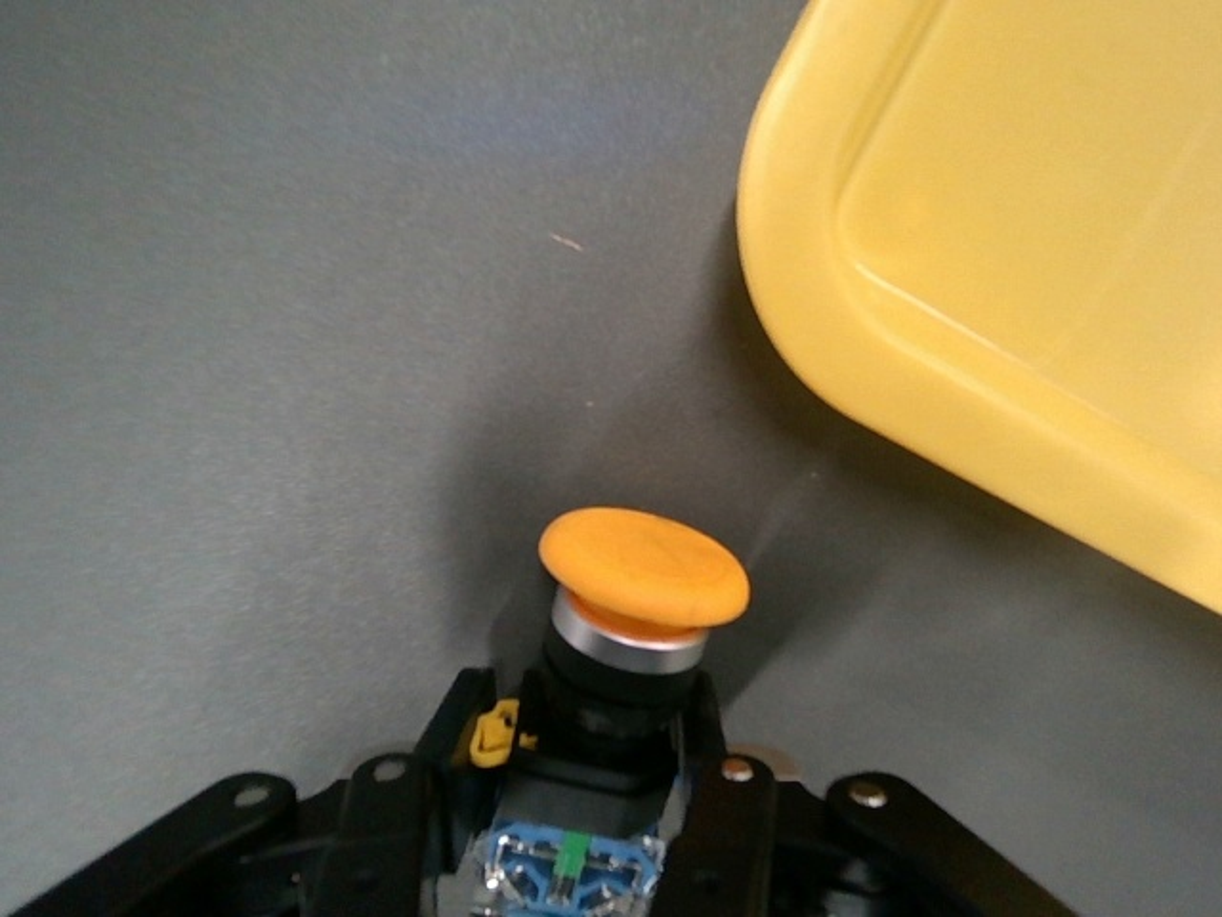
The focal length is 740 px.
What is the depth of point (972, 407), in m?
0.12
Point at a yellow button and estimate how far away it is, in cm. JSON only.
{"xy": [642, 568], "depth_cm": 12.7}
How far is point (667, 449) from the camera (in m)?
0.15
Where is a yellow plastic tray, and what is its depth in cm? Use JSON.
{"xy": [982, 186], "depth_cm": 13.9}
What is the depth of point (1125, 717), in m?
0.17
